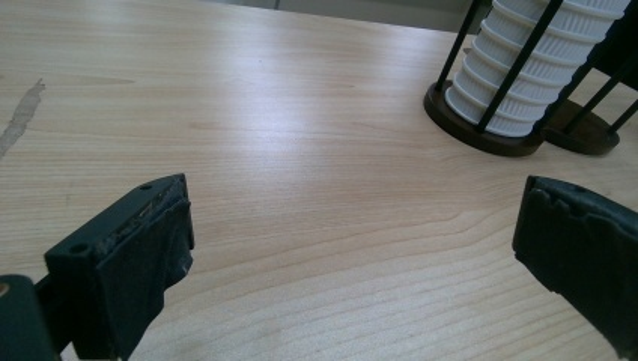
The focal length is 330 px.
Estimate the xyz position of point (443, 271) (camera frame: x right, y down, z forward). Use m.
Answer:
(0.063, 0.046, 0.165)

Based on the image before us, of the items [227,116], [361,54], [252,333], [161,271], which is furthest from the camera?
[361,54]

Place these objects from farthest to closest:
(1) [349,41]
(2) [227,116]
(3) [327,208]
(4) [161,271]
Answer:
(1) [349,41]
(2) [227,116]
(3) [327,208]
(4) [161,271]

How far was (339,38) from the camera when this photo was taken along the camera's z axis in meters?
0.38

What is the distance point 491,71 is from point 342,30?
0.22 metres

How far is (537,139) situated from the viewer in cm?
27.5

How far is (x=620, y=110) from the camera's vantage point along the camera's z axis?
41.2 cm

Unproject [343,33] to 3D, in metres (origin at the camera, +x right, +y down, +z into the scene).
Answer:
(0.030, -0.180, 0.398)

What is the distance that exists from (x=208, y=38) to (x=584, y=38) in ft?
0.97

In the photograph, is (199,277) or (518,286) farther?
(518,286)

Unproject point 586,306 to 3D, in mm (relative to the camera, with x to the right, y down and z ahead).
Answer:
(58, 27, 70)

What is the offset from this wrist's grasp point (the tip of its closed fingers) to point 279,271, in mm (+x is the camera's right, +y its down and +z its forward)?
(-27, 33, 32)

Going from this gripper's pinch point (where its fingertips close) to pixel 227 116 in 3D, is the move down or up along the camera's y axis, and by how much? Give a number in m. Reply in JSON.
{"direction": "up", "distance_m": 0.051}

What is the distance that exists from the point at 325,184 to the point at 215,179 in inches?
2.45

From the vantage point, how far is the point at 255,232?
6.23 inches

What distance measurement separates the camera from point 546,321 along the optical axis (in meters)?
0.16

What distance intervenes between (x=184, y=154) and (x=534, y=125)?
0.28m

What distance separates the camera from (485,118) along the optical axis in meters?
0.25

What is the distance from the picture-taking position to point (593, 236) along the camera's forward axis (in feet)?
0.22

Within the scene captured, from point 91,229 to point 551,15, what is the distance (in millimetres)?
258

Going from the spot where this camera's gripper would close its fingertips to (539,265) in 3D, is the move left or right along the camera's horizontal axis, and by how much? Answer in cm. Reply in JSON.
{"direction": "right", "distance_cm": 4.5}

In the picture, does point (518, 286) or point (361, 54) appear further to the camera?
point (361, 54)

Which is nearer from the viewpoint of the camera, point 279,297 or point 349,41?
point 279,297

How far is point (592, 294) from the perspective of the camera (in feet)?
0.23

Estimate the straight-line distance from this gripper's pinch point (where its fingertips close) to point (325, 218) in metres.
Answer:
0.06

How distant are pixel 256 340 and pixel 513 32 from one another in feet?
0.82

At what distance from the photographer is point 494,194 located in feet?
0.73
